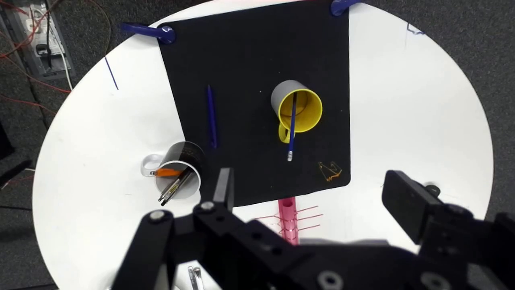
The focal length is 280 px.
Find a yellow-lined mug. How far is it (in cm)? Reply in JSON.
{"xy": [308, 108], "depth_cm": 56.7}
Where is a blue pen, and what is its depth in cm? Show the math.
Position in the image: (210, 93)
Opposite edges: (209, 85), (214, 148)
Apparent span = √((214 − 209)² + (148 − 85)²) = 63 px
Actual span ≈ 13.7 cm
Depth = focal length × actual span ÷ apparent span = 280 × 13.7 ÷ 63 = 60.9 cm
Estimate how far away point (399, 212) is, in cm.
14.6
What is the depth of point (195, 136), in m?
0.604
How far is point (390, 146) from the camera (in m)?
0.657
